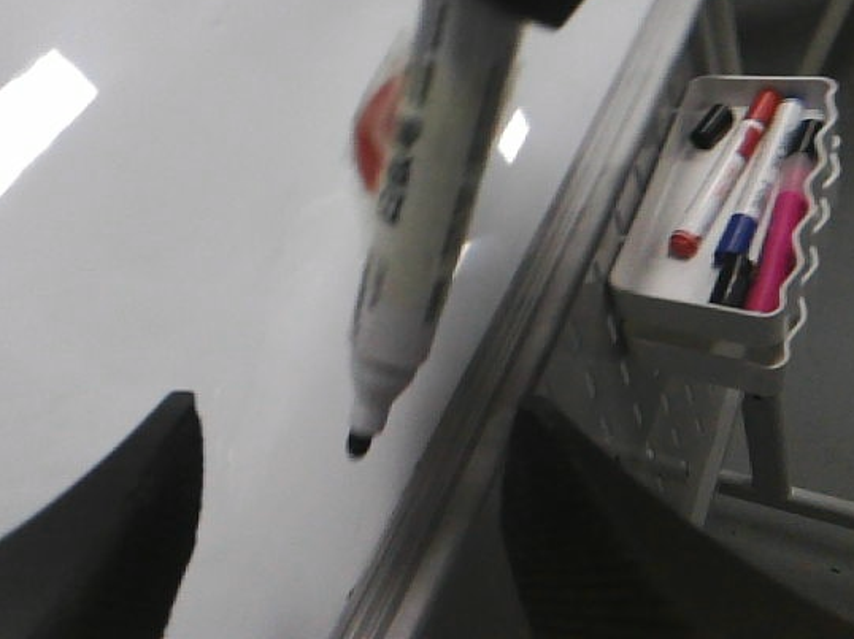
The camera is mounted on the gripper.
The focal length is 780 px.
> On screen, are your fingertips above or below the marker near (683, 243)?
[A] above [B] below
B
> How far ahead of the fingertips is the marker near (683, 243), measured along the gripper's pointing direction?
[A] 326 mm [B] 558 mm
A
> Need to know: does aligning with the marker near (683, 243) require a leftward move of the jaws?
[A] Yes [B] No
B
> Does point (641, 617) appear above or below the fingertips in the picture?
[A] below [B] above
A
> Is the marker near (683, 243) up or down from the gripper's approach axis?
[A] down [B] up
A
